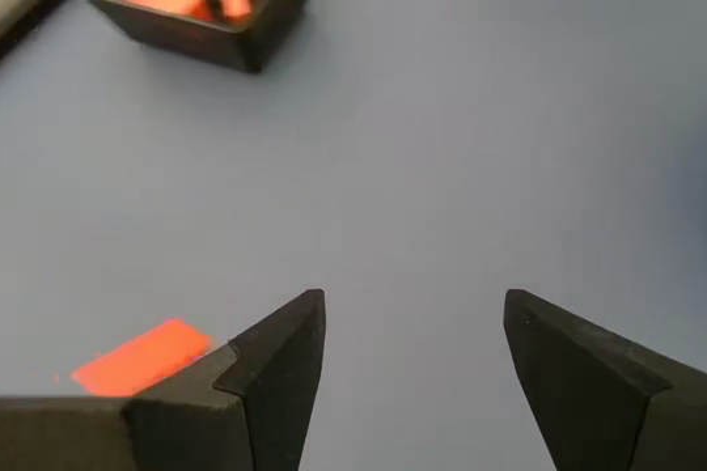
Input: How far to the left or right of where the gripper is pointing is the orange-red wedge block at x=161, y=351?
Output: left: 12.5 centimetres
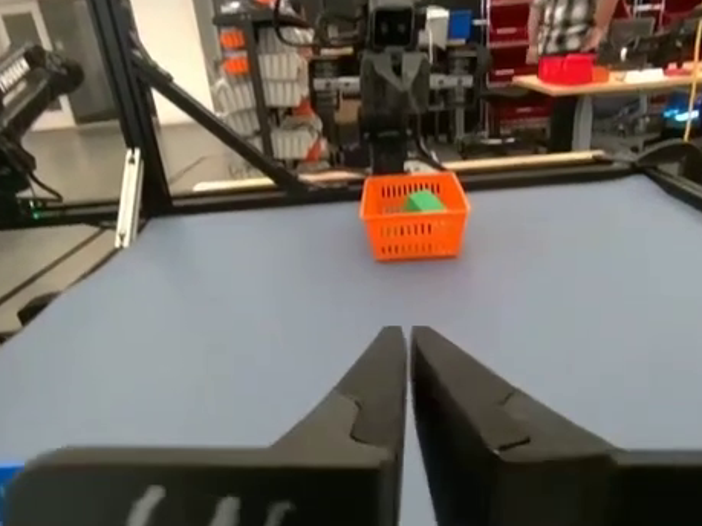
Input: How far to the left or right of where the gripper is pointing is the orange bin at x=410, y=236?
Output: right: 4.4 centimetres
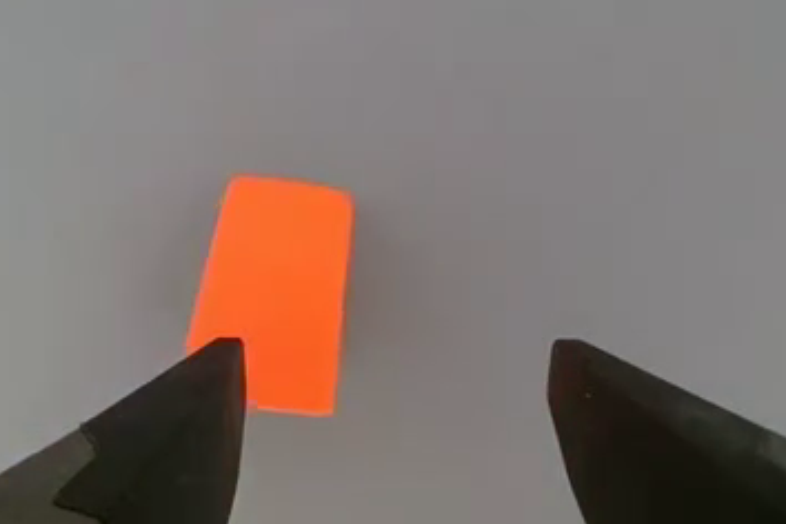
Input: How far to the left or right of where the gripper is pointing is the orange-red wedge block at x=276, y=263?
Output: left: 2.2 centimetres
